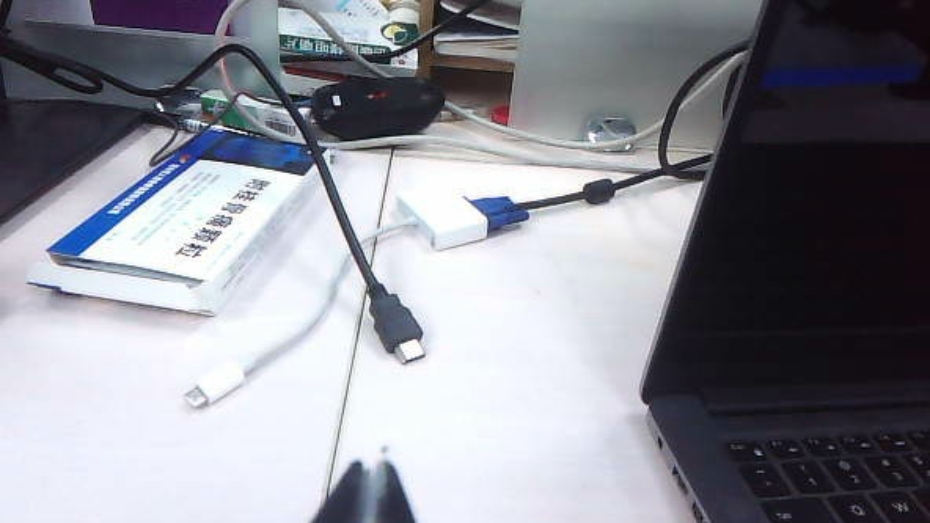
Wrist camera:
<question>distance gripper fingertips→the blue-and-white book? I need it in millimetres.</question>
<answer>335 millimeters</answer>
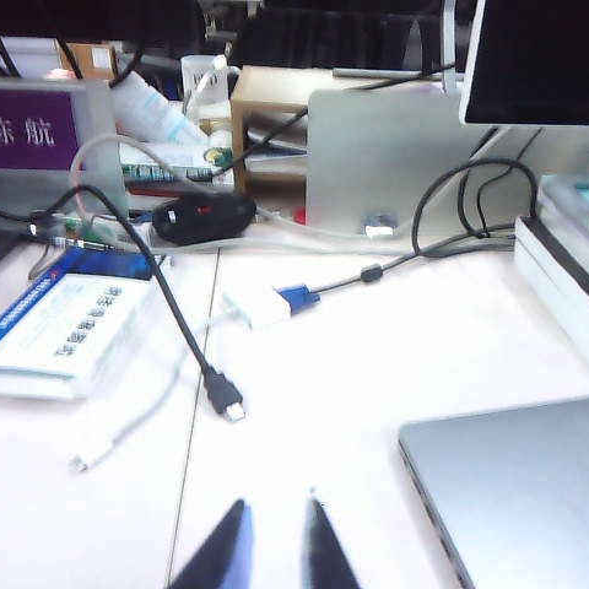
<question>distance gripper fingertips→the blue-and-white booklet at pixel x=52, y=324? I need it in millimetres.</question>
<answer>383 millimeters</answer>
